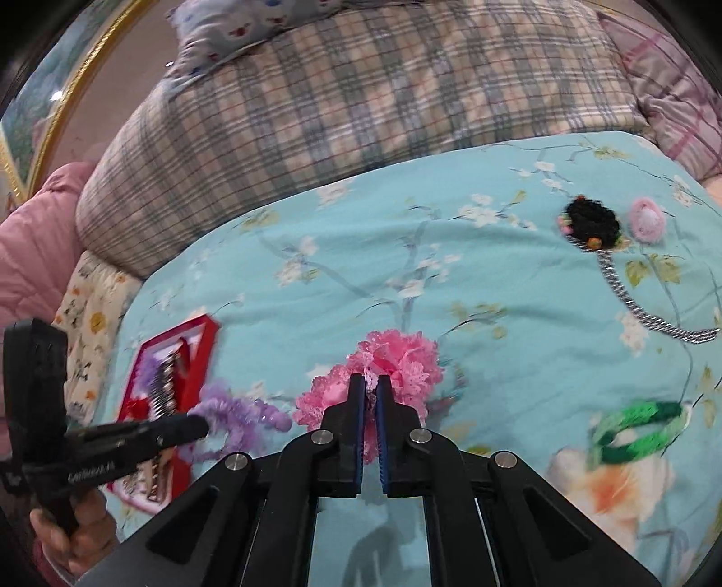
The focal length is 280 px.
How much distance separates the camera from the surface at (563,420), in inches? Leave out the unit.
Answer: 5.3
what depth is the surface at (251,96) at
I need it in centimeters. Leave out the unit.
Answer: 32.9
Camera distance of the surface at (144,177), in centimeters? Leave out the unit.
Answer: 37.9
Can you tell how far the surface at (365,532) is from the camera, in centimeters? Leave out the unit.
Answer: 14.6
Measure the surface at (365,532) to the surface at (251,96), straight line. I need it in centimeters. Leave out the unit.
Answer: 56.7
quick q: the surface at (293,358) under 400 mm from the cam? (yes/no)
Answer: Yes.
